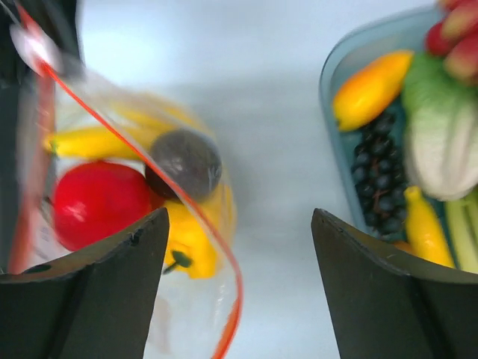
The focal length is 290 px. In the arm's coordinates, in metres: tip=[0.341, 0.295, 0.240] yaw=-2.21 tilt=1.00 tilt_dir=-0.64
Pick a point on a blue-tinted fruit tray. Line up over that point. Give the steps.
Blue-tinted fruit tray: at (402, 31)
Going straight down, the gripper lands at: (242, 214)
Offset right in the picture ≈ 0.182 m
Offset up in the picture ≈ 0.206 m
Picture right, in the arm's axes = (cos(yaw), sin(yaw)) = (cos(-2.21), sin(-2.21)) = (-0.597, -0.803)
Picture up, in the arm's axes = (-sin(yaw), cos(yaw)) = (0.803, -0.597)
Move = offset right × picture right + offset up × picture up = 0.182 × (-0.597, -0.803) + 0.206 × (0.803, -0.597) = (0.057, -0.269) m
Goal = tip + move = (0.341, 0.295) + (0.057, -0.269) = (0.398, 0.026) m
Length of the move = √(0.057² + (-0.269)²) = 0.275 m
Lined up already (within 0.02 m)? 0.275 ≥ 0.02, so no
